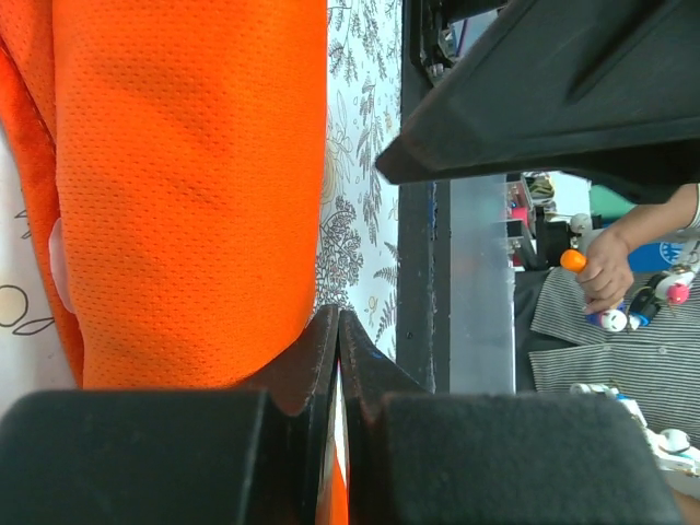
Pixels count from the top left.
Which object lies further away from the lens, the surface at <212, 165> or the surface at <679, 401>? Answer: the surface at <679, 401>
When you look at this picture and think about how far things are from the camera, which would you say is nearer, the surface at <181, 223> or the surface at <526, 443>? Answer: the surface at <526, 443>
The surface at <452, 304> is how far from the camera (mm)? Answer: 410 millimeters
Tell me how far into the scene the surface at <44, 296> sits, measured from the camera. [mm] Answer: 100 millimeters
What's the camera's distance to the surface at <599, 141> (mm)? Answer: 95 millimeters
